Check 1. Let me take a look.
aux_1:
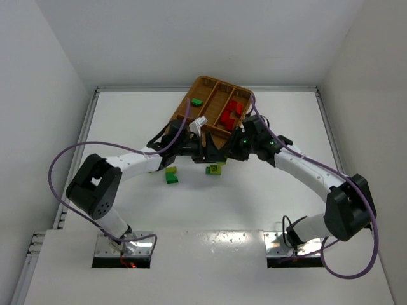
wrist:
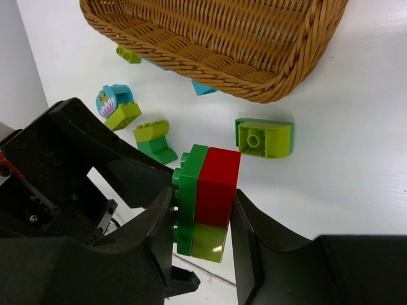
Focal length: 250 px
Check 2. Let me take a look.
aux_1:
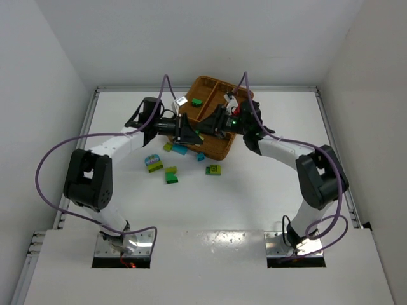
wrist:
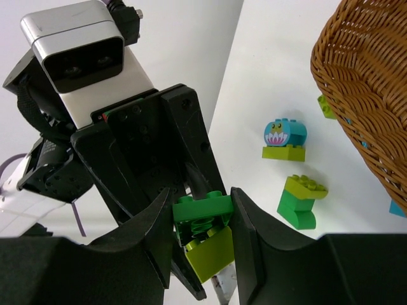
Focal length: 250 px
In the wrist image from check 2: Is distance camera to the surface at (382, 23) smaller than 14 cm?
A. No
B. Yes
A. No
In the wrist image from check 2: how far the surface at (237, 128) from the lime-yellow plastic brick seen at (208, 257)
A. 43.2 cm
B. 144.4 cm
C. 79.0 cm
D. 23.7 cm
A. 43.2 cm
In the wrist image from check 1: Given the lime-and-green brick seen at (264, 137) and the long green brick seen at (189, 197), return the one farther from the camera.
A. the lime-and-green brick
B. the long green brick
A. the lime-and-green brick
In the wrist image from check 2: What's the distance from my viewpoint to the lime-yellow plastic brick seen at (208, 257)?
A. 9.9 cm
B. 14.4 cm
B. 14.4 cm
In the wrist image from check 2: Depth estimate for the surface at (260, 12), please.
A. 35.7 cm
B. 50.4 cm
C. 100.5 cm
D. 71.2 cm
B. 50.4 cm
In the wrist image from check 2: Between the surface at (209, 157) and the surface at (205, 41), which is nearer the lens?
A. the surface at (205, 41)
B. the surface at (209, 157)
B. the surface at (209, 157)
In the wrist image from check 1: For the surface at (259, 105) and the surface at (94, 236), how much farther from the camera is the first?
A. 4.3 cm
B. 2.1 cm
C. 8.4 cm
C. 8.4 cm
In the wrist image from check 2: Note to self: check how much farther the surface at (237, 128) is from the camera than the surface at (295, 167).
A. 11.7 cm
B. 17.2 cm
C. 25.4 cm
B. 17.2 cm
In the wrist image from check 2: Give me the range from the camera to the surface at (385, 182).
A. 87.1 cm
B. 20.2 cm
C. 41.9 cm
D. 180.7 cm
B. 20.2 cm
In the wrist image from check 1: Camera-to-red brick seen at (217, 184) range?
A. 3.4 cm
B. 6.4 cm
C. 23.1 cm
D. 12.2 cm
D. 12.2 cm
